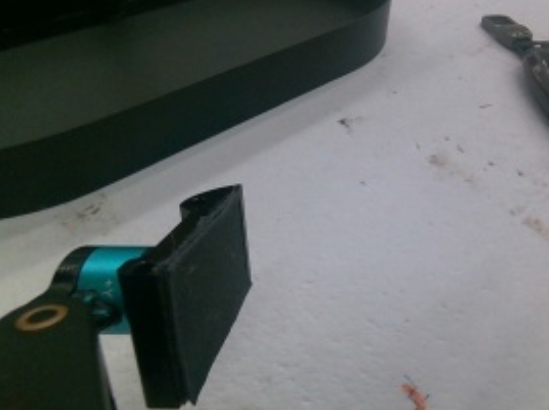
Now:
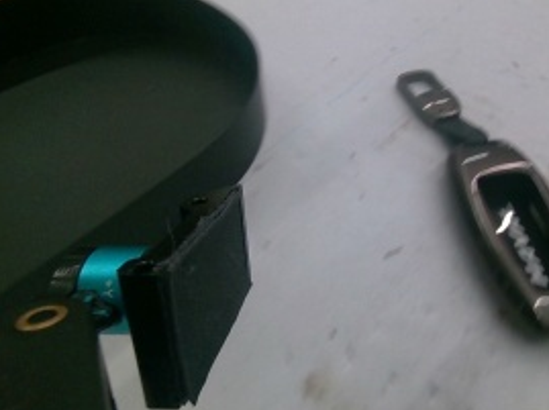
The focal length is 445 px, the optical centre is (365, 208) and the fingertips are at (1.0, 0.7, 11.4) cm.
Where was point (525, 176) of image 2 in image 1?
out of view
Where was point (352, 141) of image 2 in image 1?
[450, 49]
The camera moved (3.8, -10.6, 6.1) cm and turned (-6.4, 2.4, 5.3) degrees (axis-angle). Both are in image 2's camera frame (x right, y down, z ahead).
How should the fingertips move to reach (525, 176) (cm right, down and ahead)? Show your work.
In image 1: out of view, so can't triangulate
Depth ≈ 18.1 cm
Right of the camera = (x − centre x) × depth ÷ focal length = (525 − 365) × 18.1 ÷ 445 = 6.5 cm
Down from the camera = (y − centre y) × depth ÷ focal length = (176 − 208) × 18.1 ÷ 445 = -1.3 cm
From the fingertips = (right, down, depth) − fingertips = (6.5, -1.3, 18.1) − (1.0, 0.7, 11.4) = (5.5, -2.0, 6.7) cm
Between the fingers? no
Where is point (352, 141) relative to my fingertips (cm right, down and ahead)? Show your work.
In image 1: (450, 49)
Lens distortion: small
With the camera's turn undone = (450, 49) rotated by (6.4, -2.4, -5.3) degrees = (417, -15)
Shift in y = -15 − 141 = -156 px
Pixels from centre = -15 − 208 = -223 px
Depth = (focal length × move down − pixels from centre × move ahead) ÷ shift = (445 × (-10.6) − (-223) × 6.1) ÷ (-156) = (-4717 − (-1360.3)) ÷ (-156) = -3356.7 ÷ (-156) = 21.5 cm
Right of the camera = (x − centre x) × depth ÷ focal length = (352 − 365) × 21.5 ÷ 445 = -0.6 cm
Down from the camera = (y − centre y) × depth ÷ focal length = (141 − 208) × 21.5 ÷ 445 = -3.2 cm
From the fingertips = (right, down, depth) − fingertips = (-0.6, -3.2, 21.5) − (1.0, 0.7, 11.4) = (-1.6, -3.9, 10.1) cm
Between the fingers? no
